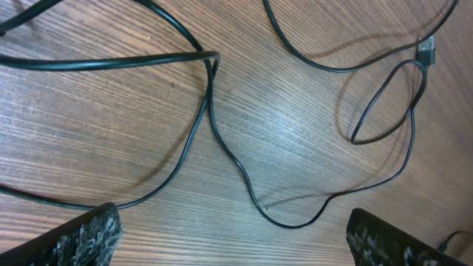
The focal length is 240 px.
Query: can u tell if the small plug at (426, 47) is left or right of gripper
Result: The answer is right.
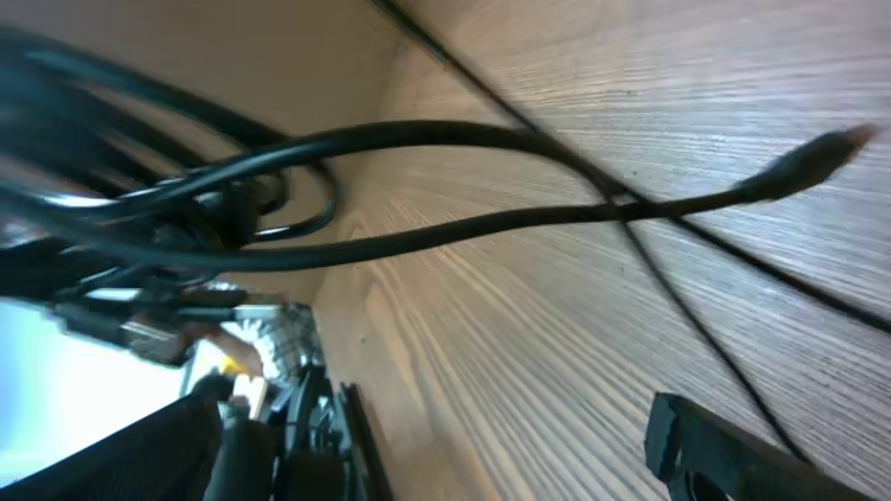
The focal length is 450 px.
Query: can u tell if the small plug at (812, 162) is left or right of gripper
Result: The answer is right.
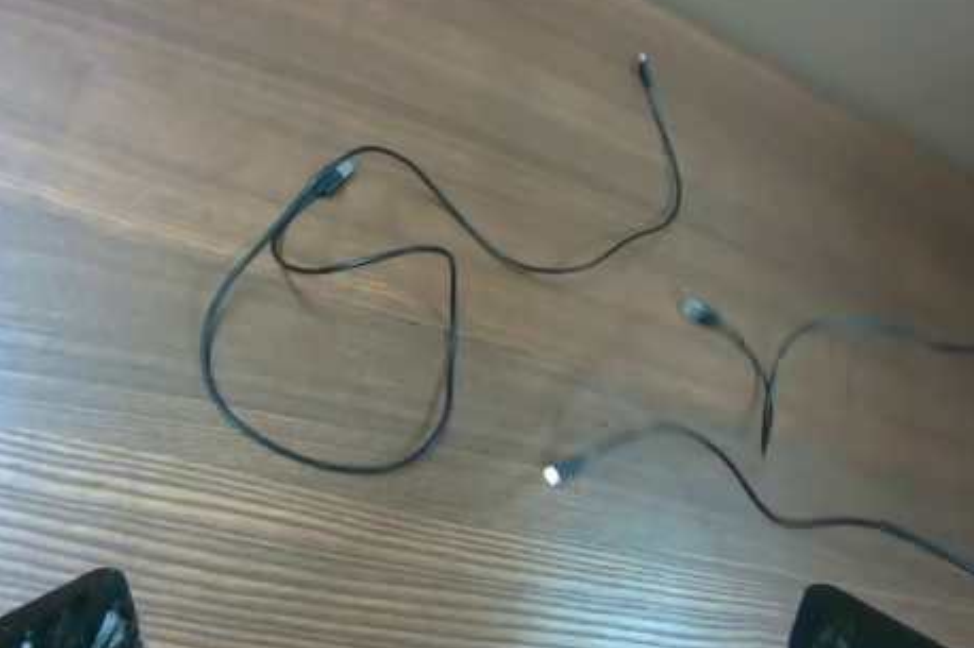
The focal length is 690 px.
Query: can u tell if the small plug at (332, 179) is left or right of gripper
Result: The answer is left.
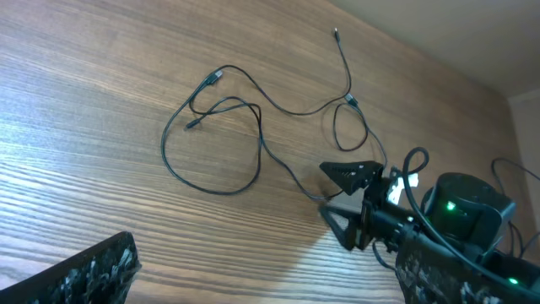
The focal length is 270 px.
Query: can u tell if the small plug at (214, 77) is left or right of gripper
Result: The answer is left.
